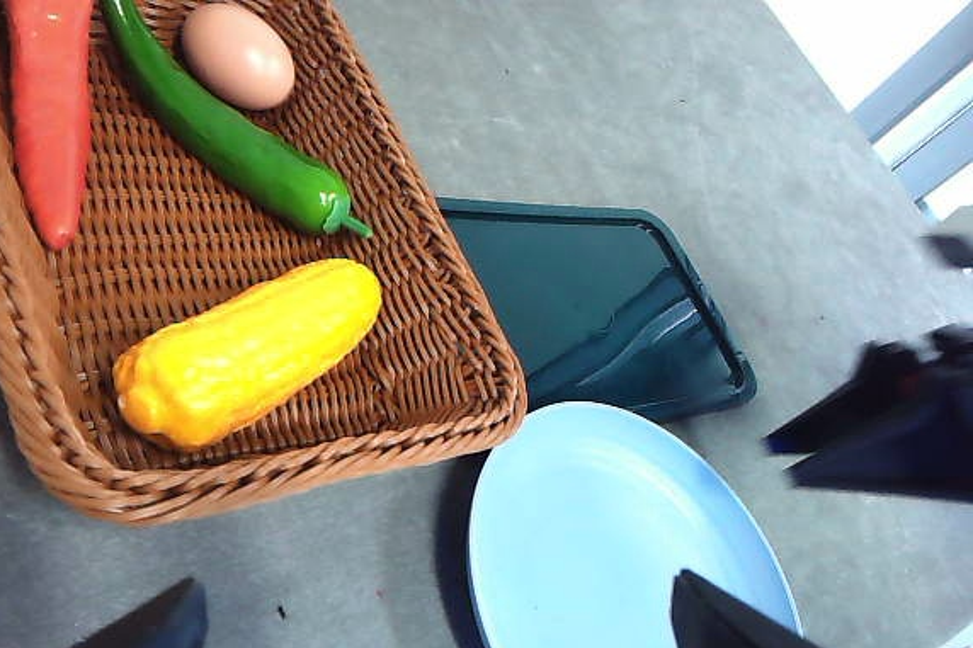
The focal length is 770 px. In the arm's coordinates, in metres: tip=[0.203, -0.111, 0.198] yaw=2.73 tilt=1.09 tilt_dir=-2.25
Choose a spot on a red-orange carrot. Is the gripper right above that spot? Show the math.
Red-orange carrot: at (51, 101)
Spot straight below the gripper: below the image
Offset right in the image ≈ -0.118 m
Offset up in the image ≈ 0.237 m
Image right, in the arm's axes = (cos(yaw), sin(yaw)) = (cos(2.73), sin(2.73)) = (-0.916, 0.400)
Image up, in the arm's axes = (-sin(yaw), cos(yaw)) = (-0.400, -0.916)
Move = offset right · image right + offset up · image up = -0.118 · (-0.916, 0.400) + 0.237 · (-0.400, -0.916) = (0.013, -0.264) m
Goal = tip + move = (0.203, -0.111) + (0.013, -0.264) = (0.216, -0.375) m
Distance to move = √(0.013² + (-0.264)²) = 0.264 m
Lined up (within 0.02 m)? 0.264 ≥ 0.02, so no
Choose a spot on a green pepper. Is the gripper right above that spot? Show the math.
Green pepper: at (227, 136)
Spot straight below the gripper: below the image
Offset right in the image ≈ -0.050 m
Offset up in the image ≈ 0.270 m
Image right, in the arm's axes = (cos(yaw), sin(yaw)) = (cos(2.73), sin(2.73)) = (-0.916, 0.400)
Image up, in the arm's axes = (-sin(yaw), cos(yaw)) = (-0.400, -0.916)
Move = offset right · image right + offset up · image up = -0.050 · (-0.916, 0.400) + 0.270 · (-0.400, -0.916) = (-0.062, -0.267) m
Goal = tip + move = (0.203, -0.111) + (-0.062, -0.267) = (0.141, -0.378) m
Distance to move = √((-0.062)² + (-0.267)²) = 0.274 m
Lined up (within 0.02 m)? 0.274 ≥ 0.02, so no
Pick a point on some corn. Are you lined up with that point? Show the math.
Corn: at (247, 352)
Spot straight below the gripper: below the image
Offset right in the image ≈ -0.023 m
Offset up in the image ≈ 0.135 m
Image right, in the arm's axes = (cos(yaw), sin(yaw)) = (cos(2.73), sin(2.73)) = (-0.916, 0.400)
Image up, in the arm's axes = (-sin(yaw), cos(yaw)) = (-0.400, -0.916)
Move = offset right · image right + offset up · image up = -0.023 · (-0.916, 0.400) + 0.135 · (-0.400, -0.916) = (-0.033, -0.133) m
Goal = tip + move = (0.203, -0.111) + (-0.033, -0.133) = (0.170, -0.244) m
Distance to move = √((-0.033)² + (-0.133)²) = 0.137 m
Lined up (within 0.02 m)? 0.137 ≥ 0.02, so no
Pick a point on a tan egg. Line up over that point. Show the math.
Tan egg: at (237, 53)
Spot straight below the gripper: below the image
Offset right in the image ≈ -0.057 m
Offset up in the image ≈ 0.321 m
Image right, in the arm's axes = (cos(yaw), sin(yaw)) = (cos(2.73), sin(2.73)) = (-0.916, 0.400)
Image up, in the arm's axes = (-sin(yaw), cos(yaw)) = (-0.400, -0.916)
Move = offset right · image right + offset up · image up = -0.057 · (-0.916, 0.400) + 0.321 · (-0.400, -0.916) = (-0.076, -0.317) m
Goal = tip + move = (0.203, -0.111) + (-0.076, -0.317) = (0.127, -0.428) m
Distance to move = √((-0.076)² + (-0.317)²) = 0.326 m
Lined up before the move (within 0.02 m)? 0.326 ≥ 0.02, so no
